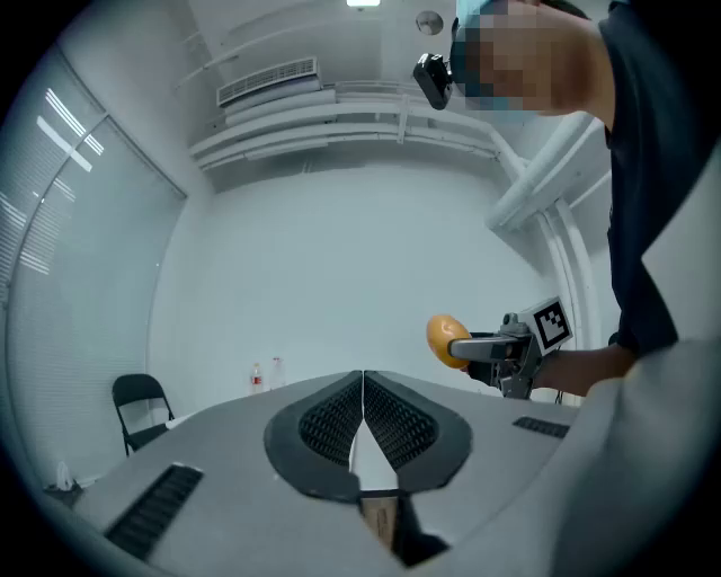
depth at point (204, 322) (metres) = 1.113
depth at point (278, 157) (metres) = 1.629
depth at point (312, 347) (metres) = 1.059
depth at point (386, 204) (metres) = 1.352
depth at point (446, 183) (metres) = 1.429
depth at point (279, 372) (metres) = 1.015
